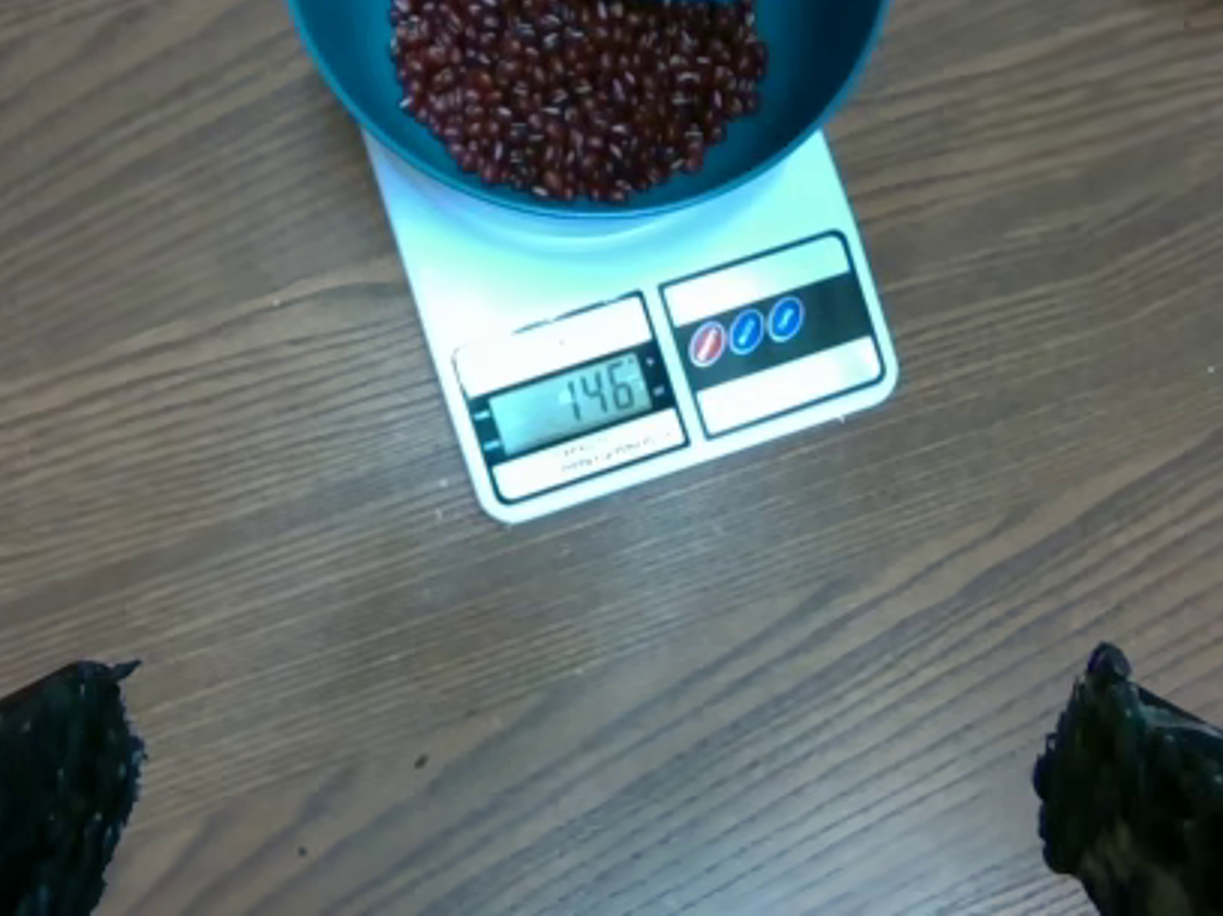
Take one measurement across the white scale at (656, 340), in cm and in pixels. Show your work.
Real size ≈ 15.2 cm
Edge pixels: (428, 335), (847, 206)
Size in the image = √((847 - 428)² + (335 - 206)²) = 438 px
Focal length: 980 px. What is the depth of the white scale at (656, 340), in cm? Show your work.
Depth = focal length × real size / size in the image = 980 × 15.2 / 438 = 34.0 cm
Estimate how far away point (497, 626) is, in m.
0.34
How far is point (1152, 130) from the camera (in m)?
0.38
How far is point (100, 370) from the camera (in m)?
0.34
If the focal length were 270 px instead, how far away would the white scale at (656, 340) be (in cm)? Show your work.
Depth = focal length × real size / size in the image = 270 × 15.2 / 438 = 9.4 cm
